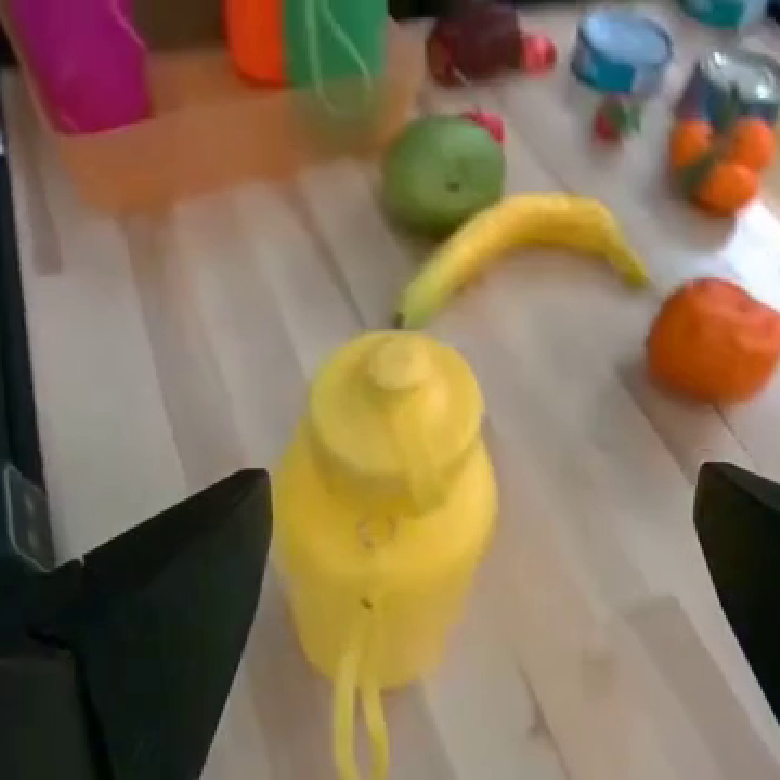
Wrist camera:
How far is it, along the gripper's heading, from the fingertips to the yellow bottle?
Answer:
Approx. 6.5 cm.
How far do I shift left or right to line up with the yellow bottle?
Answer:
2.4 cm to the left.
